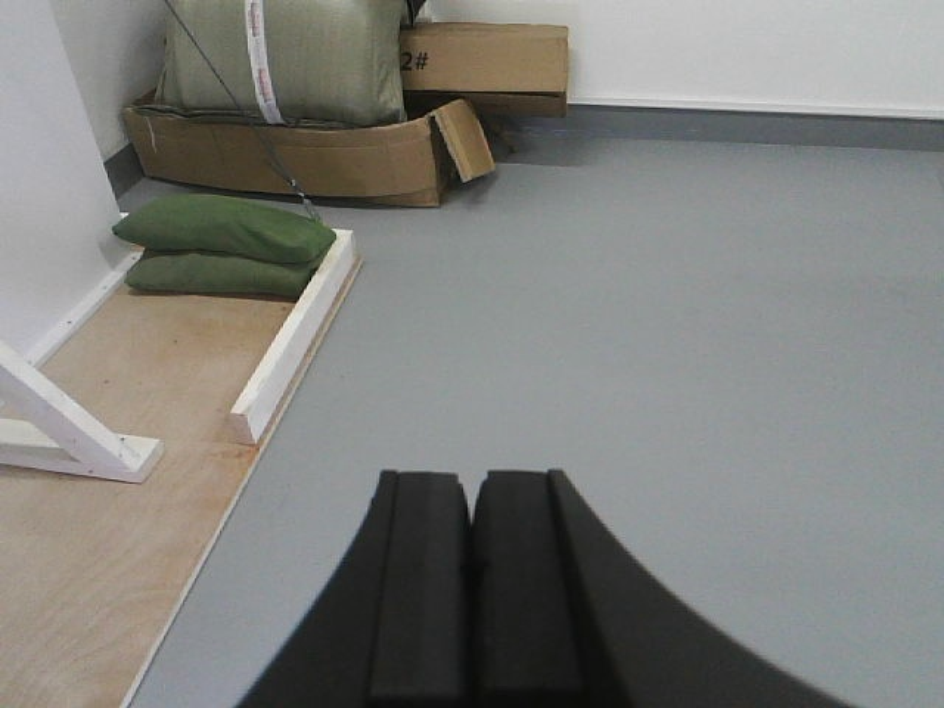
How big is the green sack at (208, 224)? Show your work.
Real size ≈ 46.8 cm
Endpoints: (127, 216), (334, 238)
Size in pixels = sqrt((334 - 127)^2 + (238 - 216)^2) = 208 px
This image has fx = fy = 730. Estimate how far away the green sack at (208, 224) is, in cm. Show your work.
Depth = focal length * real size / size in pixels = 730 * 46.8 / 208 = 164.2 cm
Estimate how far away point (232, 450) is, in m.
1.32
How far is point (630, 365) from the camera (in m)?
1.50
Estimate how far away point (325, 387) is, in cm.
147.3
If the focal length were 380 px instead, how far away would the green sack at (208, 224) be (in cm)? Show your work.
Depth = focal length * real size / size in pixels = 380 * 46.8 / 208 = 85.5 cm
